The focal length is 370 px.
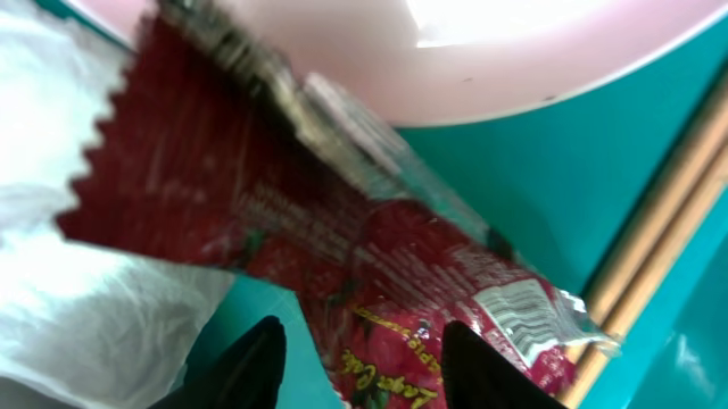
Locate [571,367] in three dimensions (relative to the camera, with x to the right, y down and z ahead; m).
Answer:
(0.064, 0.050, 0.113)

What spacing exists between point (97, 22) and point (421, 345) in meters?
0.098

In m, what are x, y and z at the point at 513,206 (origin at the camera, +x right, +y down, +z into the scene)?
(0.041, 0.000, 0.102)

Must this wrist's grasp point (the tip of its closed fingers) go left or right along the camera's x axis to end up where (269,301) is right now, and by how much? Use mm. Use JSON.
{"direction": "left", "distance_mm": 27}

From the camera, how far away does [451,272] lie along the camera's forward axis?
9.1 centimetres

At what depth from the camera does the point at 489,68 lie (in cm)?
8.2

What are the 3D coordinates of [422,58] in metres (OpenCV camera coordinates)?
(0.013, -0.034, 0.084)

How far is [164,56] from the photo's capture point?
6.7 cm

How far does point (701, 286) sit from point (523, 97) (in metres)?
0.093

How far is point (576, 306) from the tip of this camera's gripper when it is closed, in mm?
63

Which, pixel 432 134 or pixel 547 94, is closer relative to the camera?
pixel 547 94

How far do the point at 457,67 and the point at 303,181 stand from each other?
43 mm

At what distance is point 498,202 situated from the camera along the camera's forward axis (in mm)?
101

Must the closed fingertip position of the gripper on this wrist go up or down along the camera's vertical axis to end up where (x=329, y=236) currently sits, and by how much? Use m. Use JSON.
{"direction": "up", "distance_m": 0.027}

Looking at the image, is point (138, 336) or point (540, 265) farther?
point (540, 265)

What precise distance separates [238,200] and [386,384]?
5.9 cm

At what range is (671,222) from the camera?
0.102 meters

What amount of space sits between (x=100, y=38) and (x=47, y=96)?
0.57 inches

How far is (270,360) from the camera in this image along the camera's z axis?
81 mm

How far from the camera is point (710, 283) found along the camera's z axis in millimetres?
110

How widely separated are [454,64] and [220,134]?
5.3cm

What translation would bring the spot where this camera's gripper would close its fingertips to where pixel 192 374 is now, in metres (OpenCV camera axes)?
(-0.053, 0.019, 0.020)

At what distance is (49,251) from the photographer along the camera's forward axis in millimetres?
75

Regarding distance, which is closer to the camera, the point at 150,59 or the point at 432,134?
the point at 150,59

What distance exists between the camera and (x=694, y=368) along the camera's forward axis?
0.115 meters
